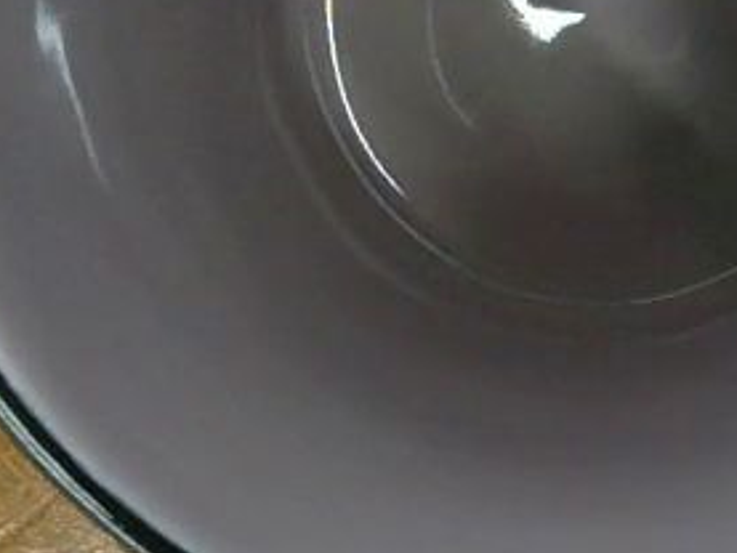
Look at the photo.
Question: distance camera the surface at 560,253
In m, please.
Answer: 0.148 m

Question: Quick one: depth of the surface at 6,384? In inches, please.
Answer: 3.1 in

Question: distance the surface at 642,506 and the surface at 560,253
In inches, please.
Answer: 2.5 in

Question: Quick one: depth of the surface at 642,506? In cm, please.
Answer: 9.0 cm

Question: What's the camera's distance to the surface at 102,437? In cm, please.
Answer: 8.2 cm

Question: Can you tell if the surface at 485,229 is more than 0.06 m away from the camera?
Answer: yes

